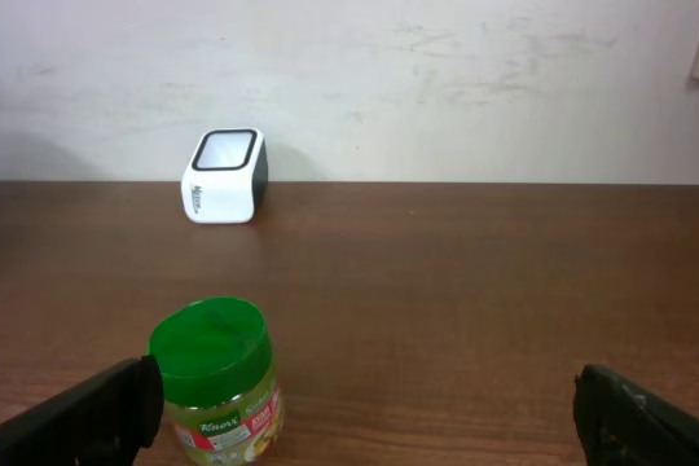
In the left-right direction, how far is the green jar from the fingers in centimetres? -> Left: 8.1 cm
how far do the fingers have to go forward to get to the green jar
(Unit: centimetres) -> 10.9 cm
